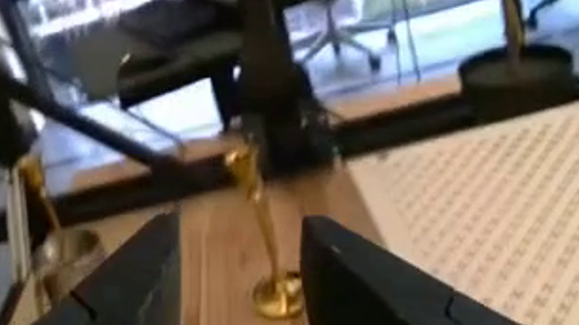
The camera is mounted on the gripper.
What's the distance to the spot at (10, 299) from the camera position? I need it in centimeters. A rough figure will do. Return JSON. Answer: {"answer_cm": 72}
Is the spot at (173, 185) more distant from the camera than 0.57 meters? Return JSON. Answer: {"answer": true}
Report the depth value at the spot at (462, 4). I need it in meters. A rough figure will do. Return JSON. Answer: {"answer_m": 3.71}
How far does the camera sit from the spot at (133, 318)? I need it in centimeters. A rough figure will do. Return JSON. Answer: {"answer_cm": 7}
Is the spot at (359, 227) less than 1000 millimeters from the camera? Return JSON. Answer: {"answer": true}
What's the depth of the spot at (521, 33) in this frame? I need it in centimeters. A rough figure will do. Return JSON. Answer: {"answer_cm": 73}
